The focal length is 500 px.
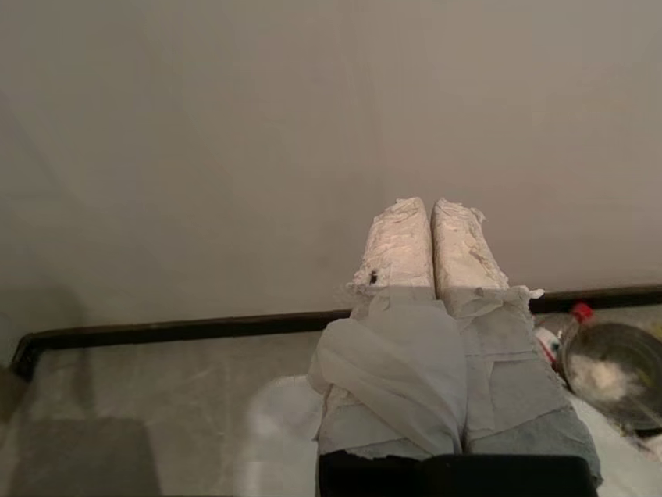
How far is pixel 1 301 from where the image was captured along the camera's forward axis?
34.12 inches

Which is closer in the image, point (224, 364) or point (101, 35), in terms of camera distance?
point (101, 35)

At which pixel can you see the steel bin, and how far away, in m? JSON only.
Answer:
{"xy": [624, 377], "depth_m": 0.680}

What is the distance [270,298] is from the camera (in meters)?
0.85

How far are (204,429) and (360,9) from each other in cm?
65.3

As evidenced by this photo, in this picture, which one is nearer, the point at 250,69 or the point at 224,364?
the point at 250,69

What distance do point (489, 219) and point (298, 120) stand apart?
0.977ft

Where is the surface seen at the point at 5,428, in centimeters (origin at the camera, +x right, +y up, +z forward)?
(-52.7, -29.4, 87.8)

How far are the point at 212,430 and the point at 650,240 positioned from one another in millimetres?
736

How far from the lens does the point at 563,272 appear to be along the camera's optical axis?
782mm

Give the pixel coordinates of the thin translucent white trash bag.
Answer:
(390, 367)

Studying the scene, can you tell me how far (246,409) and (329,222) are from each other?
1.128ft

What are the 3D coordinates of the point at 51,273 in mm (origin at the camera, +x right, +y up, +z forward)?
(-420, -38, 806)

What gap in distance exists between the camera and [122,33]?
0.50 meters

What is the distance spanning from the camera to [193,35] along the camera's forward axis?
50.3cm

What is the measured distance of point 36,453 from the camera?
83.9 centimetres

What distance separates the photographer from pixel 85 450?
82.8 cm

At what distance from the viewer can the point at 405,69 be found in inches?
20.46

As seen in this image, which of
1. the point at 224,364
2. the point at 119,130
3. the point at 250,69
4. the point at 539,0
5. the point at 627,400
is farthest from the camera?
the point at 224,364
